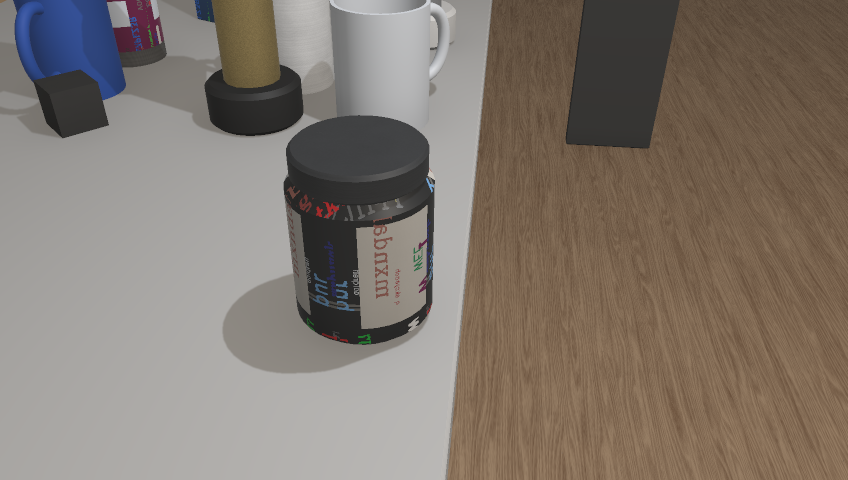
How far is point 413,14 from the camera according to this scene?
518 millimetres

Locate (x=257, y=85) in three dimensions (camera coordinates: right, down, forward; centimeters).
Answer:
(-12.9, -12.0, 55.4)

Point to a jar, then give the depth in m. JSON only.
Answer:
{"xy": [361, 227], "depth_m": 0.318}

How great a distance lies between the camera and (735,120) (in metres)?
2.047

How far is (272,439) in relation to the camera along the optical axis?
1.031 feet

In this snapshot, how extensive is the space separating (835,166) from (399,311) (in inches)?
71.87

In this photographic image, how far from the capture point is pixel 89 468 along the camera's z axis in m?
0.300

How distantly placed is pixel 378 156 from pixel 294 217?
49 millimetres

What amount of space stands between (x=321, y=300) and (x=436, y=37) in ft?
1.464

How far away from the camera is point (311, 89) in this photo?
2.077 feet

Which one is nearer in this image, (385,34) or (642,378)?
(385,34)

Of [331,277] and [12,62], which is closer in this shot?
[331,277]

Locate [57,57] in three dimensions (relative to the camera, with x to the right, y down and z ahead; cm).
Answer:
(-30.0, -15.0, 58.6)

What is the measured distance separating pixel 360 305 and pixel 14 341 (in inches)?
7.13

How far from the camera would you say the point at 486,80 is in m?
2.281

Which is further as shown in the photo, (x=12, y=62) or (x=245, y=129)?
(x=12, y=62)

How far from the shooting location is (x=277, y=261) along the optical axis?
1.392 feet

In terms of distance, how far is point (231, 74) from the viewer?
0.551m
